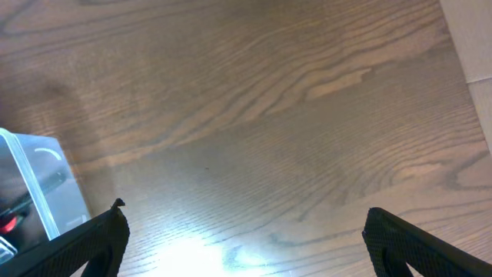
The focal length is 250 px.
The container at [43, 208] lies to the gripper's left.
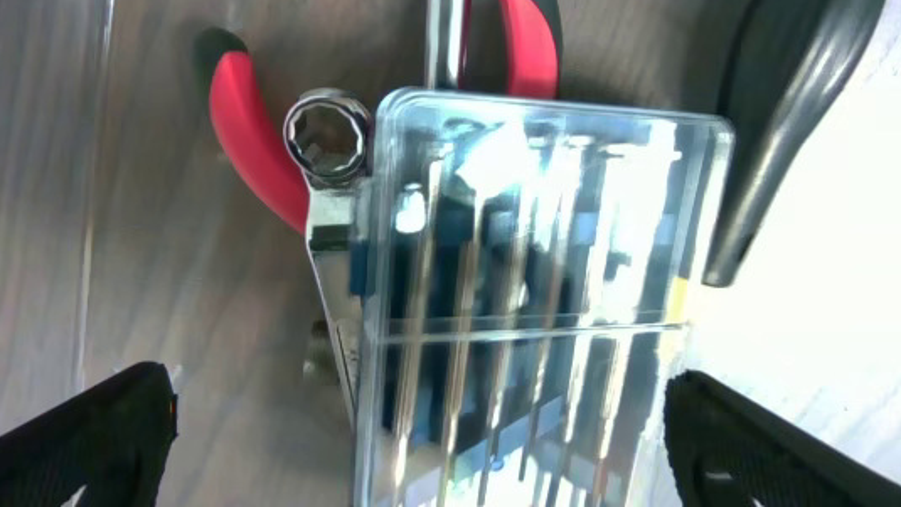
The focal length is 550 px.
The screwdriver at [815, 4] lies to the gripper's right.
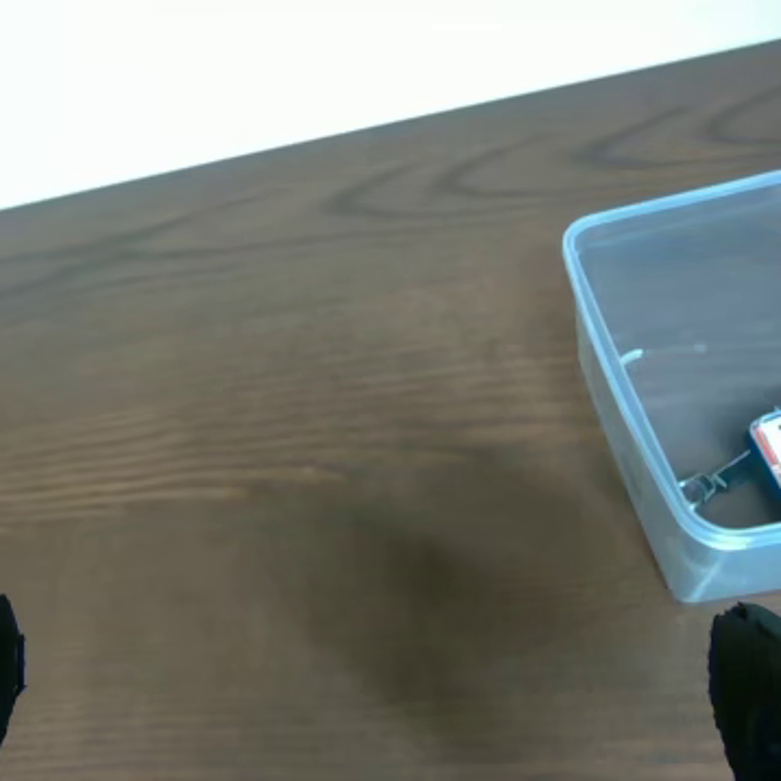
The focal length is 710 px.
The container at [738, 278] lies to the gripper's right.
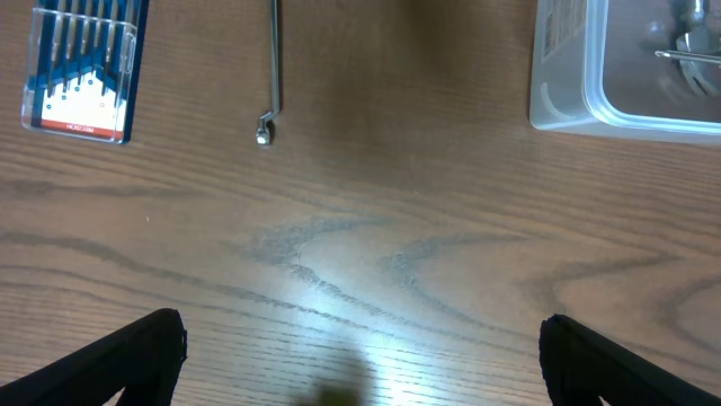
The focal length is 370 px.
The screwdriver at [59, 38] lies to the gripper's left.
